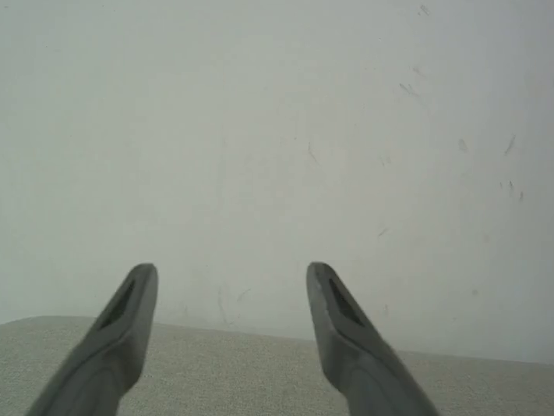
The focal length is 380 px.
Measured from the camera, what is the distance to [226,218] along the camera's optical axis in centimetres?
57.6

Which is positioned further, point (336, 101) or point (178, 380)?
point (336, 101)

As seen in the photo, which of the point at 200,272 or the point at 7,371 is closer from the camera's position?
the point at 7,371

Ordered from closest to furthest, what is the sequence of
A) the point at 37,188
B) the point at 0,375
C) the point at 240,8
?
the point at 0,375 < the point at 240,8 < the point at 37,188

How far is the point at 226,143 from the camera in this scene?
54.5 centimetres

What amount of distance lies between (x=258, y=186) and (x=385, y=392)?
0.502 m

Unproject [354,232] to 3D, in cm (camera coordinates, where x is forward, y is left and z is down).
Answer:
(57.7, -11.3, 3.8)

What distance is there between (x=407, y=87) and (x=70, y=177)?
1.642 ft

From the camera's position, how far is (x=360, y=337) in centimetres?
7.8

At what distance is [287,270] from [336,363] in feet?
1.704

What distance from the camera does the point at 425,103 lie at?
525 mm

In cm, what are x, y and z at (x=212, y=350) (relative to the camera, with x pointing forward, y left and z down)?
(43.0, 7.5, 16.4)

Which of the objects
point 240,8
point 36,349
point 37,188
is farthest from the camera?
point 37,188

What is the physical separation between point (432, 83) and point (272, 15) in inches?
8.91

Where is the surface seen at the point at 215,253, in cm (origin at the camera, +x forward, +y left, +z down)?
(59.2, 9.7, 7.1)

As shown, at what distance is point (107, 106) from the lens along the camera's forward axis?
535 mm

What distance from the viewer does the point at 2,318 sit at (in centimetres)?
63.9

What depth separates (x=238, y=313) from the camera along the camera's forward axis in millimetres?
619

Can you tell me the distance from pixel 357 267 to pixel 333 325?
52.6 cm

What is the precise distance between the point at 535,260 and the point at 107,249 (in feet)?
2.129

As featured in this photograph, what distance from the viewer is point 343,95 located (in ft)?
1.720

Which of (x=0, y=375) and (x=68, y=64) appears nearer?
(x=0, y=375)

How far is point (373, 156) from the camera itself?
0.546m
